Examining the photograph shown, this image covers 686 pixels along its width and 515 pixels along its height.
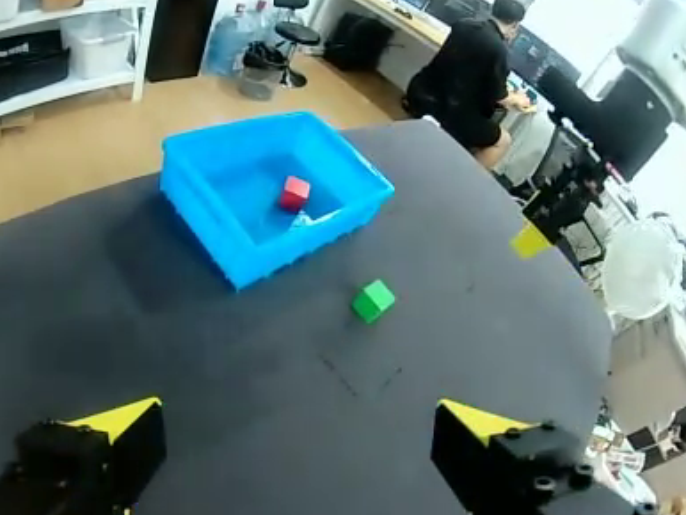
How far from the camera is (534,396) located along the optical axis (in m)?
0.452

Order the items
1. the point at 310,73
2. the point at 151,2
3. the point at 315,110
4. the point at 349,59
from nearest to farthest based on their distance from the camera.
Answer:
1. the point at 151,2
2. the point at 315,110
3. the point at 310,73
4. the point at 349,59

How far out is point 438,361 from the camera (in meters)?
0.412

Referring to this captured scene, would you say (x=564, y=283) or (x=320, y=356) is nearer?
(x=320, y=356)

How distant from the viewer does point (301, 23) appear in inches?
88.94

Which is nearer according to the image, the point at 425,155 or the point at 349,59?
the point at 425,155

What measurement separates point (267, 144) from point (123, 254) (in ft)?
0.777

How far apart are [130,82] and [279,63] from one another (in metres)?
0.824

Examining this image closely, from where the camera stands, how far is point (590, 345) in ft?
2.025

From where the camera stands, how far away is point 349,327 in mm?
385

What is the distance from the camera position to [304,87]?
2.304m

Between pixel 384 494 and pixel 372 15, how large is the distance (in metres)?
3.208

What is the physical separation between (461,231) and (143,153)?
1.329 meters

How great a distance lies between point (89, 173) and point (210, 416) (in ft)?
4.387

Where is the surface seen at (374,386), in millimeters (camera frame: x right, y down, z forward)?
(33, 127, 355)

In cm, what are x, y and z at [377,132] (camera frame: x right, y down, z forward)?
(7.1, -24.2, 69.6)

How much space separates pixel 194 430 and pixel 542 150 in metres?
2.958

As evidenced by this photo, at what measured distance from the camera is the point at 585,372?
0.553m

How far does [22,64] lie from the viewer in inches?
37.49

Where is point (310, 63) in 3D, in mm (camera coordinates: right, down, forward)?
(-219, -1517, 2629)

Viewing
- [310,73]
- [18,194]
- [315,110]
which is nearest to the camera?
[18,194]

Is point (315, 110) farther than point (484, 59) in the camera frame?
Yes

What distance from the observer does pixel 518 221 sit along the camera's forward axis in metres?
0.759
